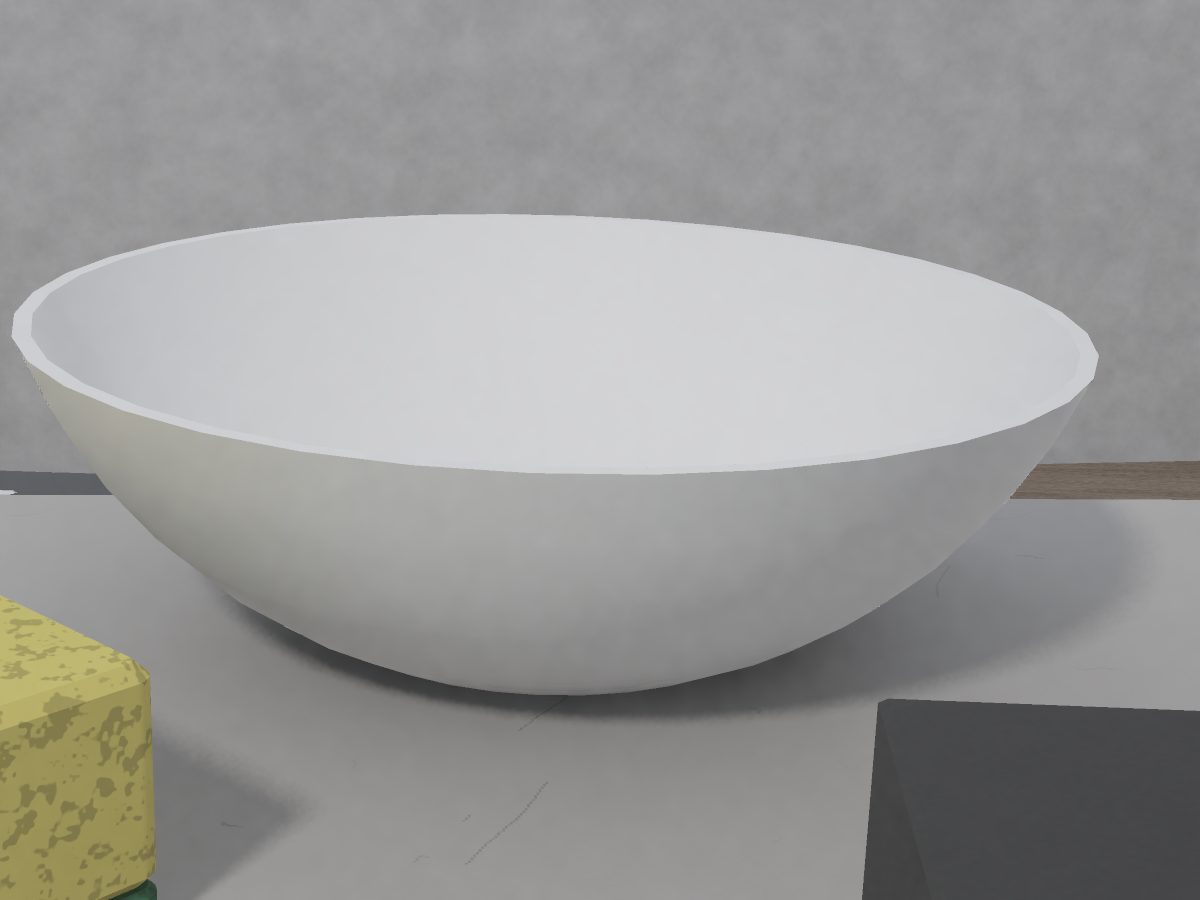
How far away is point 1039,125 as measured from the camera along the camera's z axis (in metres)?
2.815

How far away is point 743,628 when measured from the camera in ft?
0.996

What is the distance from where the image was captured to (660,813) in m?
0.295

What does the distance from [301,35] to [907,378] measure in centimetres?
230.6

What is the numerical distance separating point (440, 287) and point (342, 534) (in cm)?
16.0

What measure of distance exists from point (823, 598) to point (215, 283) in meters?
0.160

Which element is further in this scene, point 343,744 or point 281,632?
point 281,632

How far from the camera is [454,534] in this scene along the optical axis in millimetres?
279

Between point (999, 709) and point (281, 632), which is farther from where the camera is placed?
point (281, 632)

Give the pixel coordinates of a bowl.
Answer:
(554, 390)

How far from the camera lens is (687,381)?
0.431m

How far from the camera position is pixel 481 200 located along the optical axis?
2.710 metres

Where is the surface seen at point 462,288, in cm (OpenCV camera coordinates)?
(-2.9, -3.5, 43.8)

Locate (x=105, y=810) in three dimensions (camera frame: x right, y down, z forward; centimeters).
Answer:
(-6.0, 4.4, 24.8)

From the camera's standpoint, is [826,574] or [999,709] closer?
[999,709]

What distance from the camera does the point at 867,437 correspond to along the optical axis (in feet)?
1.318

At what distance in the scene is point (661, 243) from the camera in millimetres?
441

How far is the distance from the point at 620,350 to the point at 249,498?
161mm
